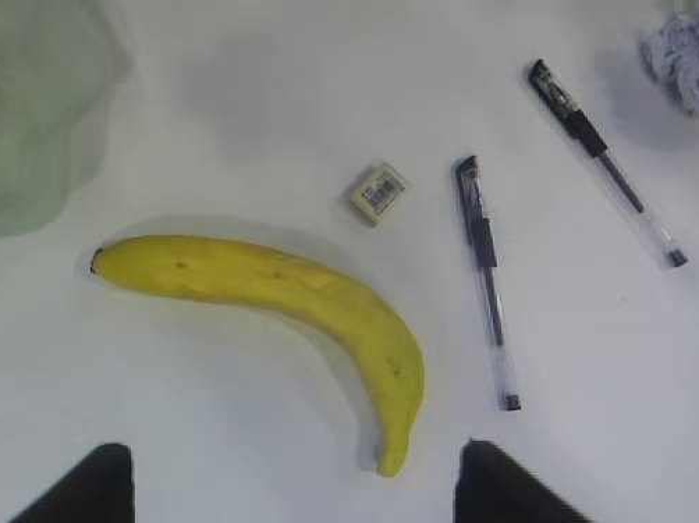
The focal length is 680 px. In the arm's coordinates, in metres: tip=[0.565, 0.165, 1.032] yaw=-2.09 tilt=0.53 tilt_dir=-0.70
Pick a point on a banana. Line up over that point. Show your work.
Banana: pixel (283, 299)
Spot straight below the gripper: (239, 441)
Error right in the picture ≈ 0.020 m
Error up in the picture ≈ 0.072 m
Picture right, in the arm's axes = (cos(yaw), sin(yaw)) = (cos(-2.09), sin(-2.09)) = (-0.496, -0.868)
Picture up, in the arm's axes = (-sin(yaw), cos(yaw)) = (0.868, -0.496)
Move = error right × picture right + error up × picture up = 0.020 × (-0.496, -0.868) + 0.072 × (0.868, -0.496) = (0.053, -0.053) m
New position = tip + move = (0.565, 0.165) + (0.053, -0.053) = (0.618, 0.112) m
Distance to move = √(0.053² + (-0.053)²) = 0.075 m
Lined up already (within 0.02 m)? 0.075 ≥ 0.02, so no
